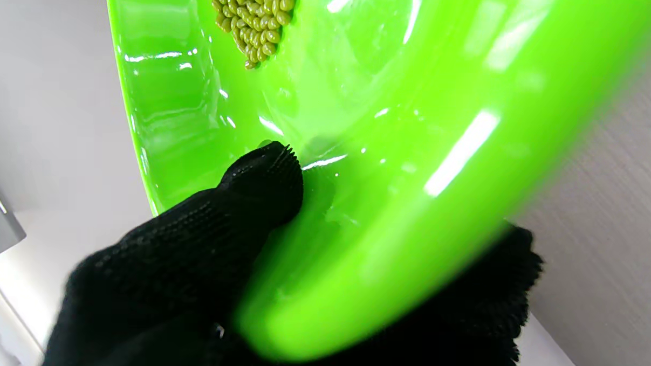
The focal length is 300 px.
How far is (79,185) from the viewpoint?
0.313 m

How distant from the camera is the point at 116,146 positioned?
338mm

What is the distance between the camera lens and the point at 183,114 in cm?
13.7

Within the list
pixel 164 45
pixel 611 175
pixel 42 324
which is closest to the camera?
pixel 164 45

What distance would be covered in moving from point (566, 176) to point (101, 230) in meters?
0.453

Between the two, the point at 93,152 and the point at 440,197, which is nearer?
the point at 440,197

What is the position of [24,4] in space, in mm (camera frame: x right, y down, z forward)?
(-397, -236, 368)

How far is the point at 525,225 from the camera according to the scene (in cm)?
32.6

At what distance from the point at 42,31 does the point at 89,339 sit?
0.506 m

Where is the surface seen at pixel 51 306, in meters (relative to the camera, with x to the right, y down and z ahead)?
(-0.278, 0.125, 0.276)

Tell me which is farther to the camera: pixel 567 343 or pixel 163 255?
pixel 567 343

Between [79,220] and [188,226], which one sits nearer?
[188,226]

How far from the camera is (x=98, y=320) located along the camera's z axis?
0.158 ft

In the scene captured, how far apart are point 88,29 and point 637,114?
0.568m

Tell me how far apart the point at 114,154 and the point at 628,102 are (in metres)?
0.460

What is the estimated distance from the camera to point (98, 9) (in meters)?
0.395

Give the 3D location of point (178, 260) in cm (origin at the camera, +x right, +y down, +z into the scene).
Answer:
(-3.0, 1.6, 5.7)

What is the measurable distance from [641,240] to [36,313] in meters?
0.542

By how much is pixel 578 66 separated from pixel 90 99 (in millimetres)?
454

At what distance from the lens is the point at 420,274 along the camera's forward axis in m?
0.048

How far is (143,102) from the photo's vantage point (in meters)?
0.133

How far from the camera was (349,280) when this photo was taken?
0.050 metres

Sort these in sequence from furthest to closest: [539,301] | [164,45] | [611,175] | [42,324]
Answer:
[539,301]
[42,324]
[611,175]
[164,45]
